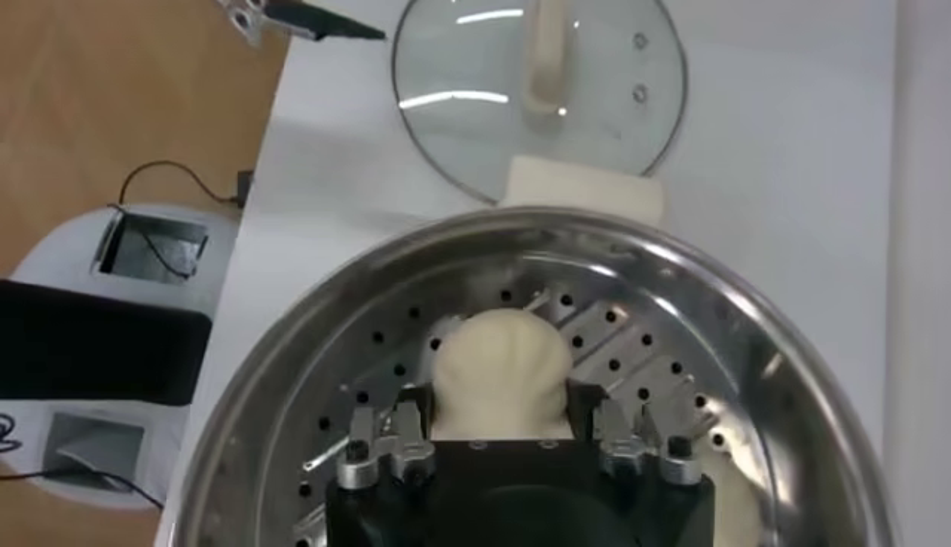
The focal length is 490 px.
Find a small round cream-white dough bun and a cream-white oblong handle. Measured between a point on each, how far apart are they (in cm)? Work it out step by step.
Small round cream-white dough bun: pixel (502, 355), depth ≈ 22.0 cm
Cream-white oblong handle: pixel (553, 183), depth ≈ 25.0 cm
Gap in the image plane ≈ 8.8 cm
Depth gap = 25.0 − 22.0 = 3.0 cm
Distance = √(gap in the image plane² + depth gap²) = √(8.8² + 3.0²) = 9.3 cm
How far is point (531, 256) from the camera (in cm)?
27.7
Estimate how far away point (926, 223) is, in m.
0.428
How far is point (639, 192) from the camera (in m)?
0.249
